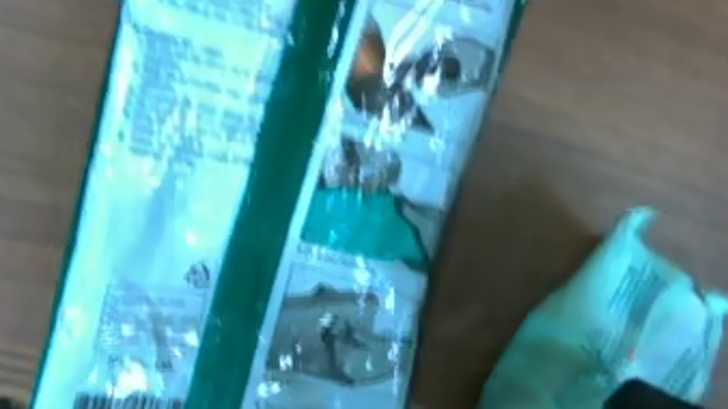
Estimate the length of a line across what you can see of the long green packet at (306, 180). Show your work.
True size ≈ 11.8 cm
Opposite edges: (95, 135), (447, 211)
Size in pixels = sqrt((447 - 95)^2 + (211 - 135)^2) = 360 px
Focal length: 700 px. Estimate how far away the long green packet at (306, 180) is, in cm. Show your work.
Depth = focal length * true size / size in pixels = 700 * 11.8 / 360 = 22.9 cm
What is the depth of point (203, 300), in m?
0.234
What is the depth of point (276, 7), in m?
0.219
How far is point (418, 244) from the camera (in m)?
0.242
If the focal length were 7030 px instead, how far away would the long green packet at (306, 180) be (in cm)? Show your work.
Depth = focal length * true size / size in pixels = 7030 * 11.8 / 360 = 230.4 cm
